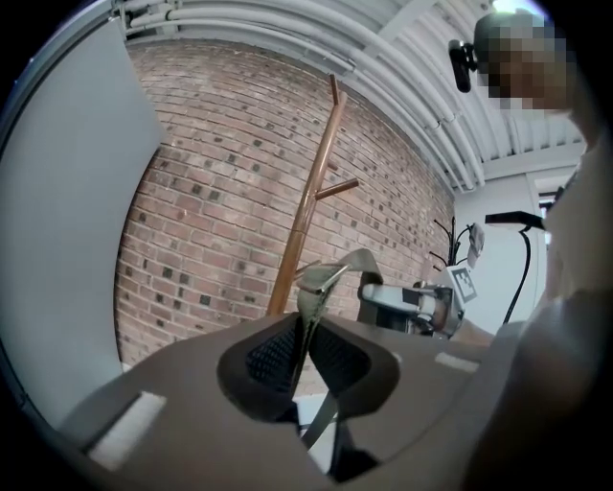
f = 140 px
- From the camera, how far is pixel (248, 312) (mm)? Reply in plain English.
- 552 mm or so.
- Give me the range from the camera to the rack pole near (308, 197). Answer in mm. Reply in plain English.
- 279 mm.
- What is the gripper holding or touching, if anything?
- It is holding a greyish-beige strap between its dark fingertips.
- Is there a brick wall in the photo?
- Yes, there is a brick wall in the background.
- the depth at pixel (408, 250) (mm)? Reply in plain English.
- Roughly 915 mm.
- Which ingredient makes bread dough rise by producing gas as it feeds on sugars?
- Yeast
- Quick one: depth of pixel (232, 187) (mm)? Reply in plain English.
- About 525 mm.
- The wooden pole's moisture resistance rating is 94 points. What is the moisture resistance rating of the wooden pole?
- The wooden pole's moisture resistance rating is 94 points.
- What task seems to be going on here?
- Someone seems to be using a gripper to handle a strap near a wooden coat rack.
